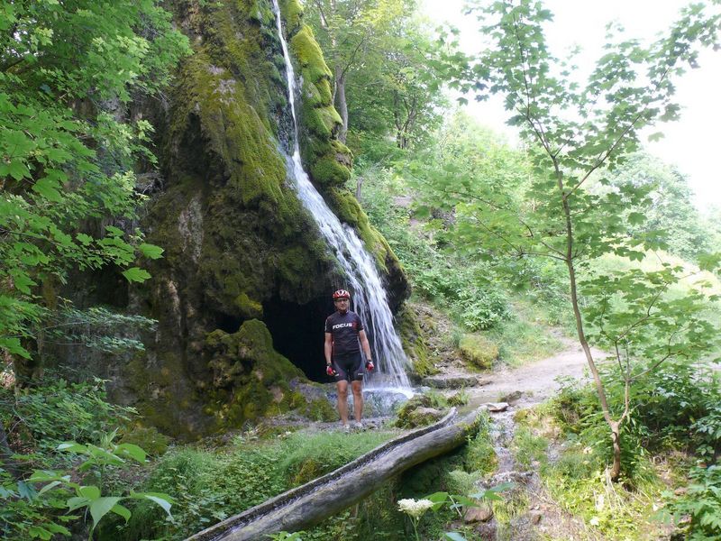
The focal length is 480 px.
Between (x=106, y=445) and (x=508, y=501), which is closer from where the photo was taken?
(x=106, y=445)

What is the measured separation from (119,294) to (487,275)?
6637 mm

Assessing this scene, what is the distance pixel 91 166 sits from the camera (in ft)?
11.8

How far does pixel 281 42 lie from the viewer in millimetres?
11836

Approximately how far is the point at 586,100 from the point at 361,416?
16.4ft

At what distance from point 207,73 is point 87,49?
18.6ft

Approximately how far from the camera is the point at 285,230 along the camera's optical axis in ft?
30.2

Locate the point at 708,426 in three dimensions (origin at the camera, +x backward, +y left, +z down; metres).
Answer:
(-4.05, -2.95, 1.32)

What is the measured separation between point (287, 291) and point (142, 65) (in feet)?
15.0

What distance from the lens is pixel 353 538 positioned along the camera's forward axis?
4098 mm

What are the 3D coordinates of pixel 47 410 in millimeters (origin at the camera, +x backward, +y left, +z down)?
(-3891, 2546, 1139)

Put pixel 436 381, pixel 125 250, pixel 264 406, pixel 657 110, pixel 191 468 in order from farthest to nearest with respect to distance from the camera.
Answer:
pixel 436 381 > pixel 264 406 > pixel 191 468 > pixel 657 110 > pixel 125 250

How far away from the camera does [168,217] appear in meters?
8.83

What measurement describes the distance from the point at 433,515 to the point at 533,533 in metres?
0.84

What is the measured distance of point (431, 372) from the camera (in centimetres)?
1095

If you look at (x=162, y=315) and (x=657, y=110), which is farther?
(x=162, y=315)

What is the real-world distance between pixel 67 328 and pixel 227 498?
3.28 m

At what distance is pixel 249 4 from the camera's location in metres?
11.0

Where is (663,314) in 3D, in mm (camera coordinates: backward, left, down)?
(-3924, -2486, 358)

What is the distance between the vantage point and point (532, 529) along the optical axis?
391cm

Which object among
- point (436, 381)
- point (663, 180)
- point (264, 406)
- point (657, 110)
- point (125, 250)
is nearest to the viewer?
point (125, 250)

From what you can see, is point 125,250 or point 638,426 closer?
point 125,250

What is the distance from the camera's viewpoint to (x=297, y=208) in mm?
9461
